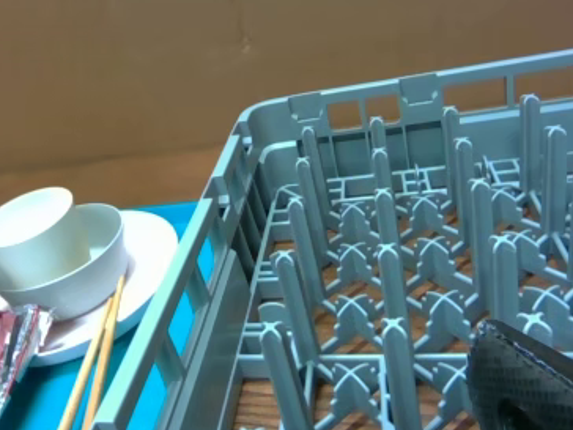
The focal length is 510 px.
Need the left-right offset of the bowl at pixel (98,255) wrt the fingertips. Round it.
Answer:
left: 10 centimetres
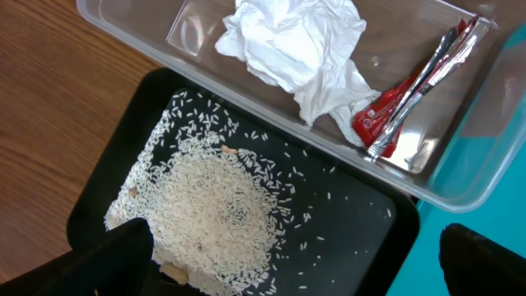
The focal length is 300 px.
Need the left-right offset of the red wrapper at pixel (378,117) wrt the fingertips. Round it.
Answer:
right: 7 centimetres
